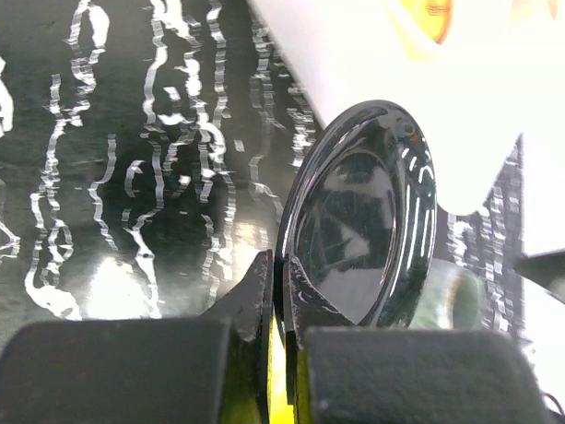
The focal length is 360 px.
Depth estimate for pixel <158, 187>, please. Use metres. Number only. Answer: 0.274
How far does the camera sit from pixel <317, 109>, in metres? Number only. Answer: 0.362
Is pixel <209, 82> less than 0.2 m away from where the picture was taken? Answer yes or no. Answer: no
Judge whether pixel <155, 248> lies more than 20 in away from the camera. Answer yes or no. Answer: no
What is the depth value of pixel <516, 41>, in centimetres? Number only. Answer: 44.0
